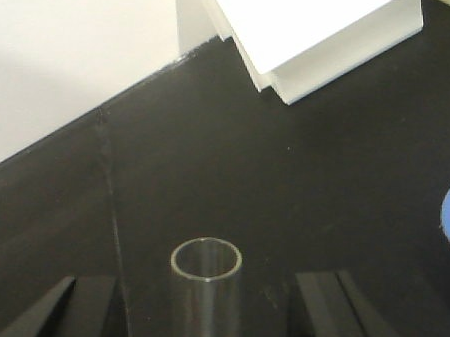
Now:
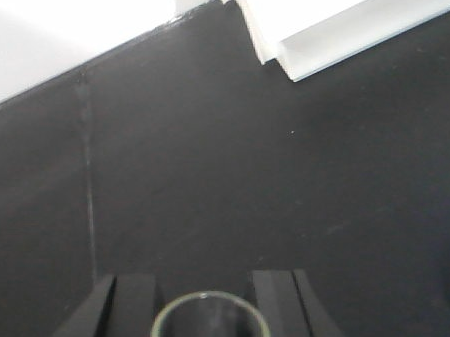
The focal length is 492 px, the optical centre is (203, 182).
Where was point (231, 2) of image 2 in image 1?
[229, 39]
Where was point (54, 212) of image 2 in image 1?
[84, 237]
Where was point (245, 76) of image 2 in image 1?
[245, 104]
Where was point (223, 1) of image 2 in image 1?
[222, 39]
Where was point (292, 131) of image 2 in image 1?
[288, 147]
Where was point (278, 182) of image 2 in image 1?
[279, 192]
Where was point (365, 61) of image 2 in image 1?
[349, 81]
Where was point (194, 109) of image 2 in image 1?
[202, 136]
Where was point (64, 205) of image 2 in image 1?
[93, 230]
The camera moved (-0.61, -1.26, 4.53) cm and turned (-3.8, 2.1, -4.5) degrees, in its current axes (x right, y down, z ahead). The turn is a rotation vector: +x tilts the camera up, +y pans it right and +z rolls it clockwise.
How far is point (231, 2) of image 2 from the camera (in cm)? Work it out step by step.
Same point in image 1: (229, 39)
Lens distortion: small
Without the rotation = (229, 39) rotated by (3.8, -2.1, 4.5) degrees = (224, 5)
Parallax in x = 224 − 231 = -7 px, too small to triangulate
Estimated depth ≈ 52.1 cm
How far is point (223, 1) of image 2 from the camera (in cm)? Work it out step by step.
Same point in image 1: (222, 39)
Lens distortion: small
Without the rotation = (222, 39) rotated by (3.8, -2.1, 4.5) degrees = (217, 4)
Parallax in x = 217 − 223 = -6 px, too small to triangulate
Estimated depth ≈ 52.9 cm
